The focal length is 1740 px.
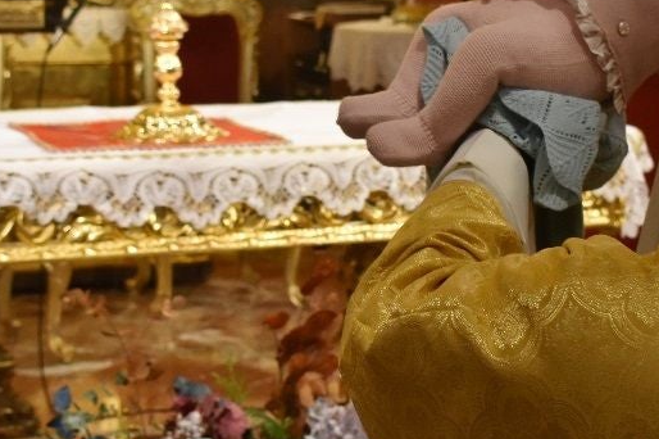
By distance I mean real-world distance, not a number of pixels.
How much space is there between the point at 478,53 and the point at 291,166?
2.21 meters

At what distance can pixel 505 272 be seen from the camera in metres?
1.59

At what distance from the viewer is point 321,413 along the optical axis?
3510 millimetres

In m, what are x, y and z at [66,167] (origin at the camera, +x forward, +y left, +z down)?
(3.76, 0.57, -0.11)

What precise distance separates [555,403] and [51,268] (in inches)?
145

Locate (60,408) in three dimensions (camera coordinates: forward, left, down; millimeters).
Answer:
(3523, 544, 383)

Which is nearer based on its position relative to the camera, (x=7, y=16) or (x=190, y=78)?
(x=7, y=16)

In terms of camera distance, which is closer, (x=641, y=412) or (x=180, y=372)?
(x=641, y=412)

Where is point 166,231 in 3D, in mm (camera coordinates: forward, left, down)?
(3870, 364, 27)

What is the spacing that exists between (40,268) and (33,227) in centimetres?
332

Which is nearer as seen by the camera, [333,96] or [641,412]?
[641,412]

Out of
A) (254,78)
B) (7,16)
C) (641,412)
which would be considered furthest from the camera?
(254,78)

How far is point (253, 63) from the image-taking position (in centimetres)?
698

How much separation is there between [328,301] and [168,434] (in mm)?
520

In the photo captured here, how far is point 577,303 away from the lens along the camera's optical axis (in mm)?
1551

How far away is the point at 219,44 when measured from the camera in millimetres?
6785

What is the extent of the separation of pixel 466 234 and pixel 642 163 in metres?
2.69

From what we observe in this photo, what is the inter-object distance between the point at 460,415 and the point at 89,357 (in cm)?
455

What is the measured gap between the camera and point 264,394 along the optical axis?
544 centimetres

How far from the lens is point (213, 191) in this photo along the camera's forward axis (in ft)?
12.7

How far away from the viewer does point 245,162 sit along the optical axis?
389 centimetres

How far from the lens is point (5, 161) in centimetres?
376

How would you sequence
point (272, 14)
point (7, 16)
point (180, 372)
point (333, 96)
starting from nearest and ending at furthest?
point (7, 16)
point (180, 372)
point (333, 96)
point (272, 14)
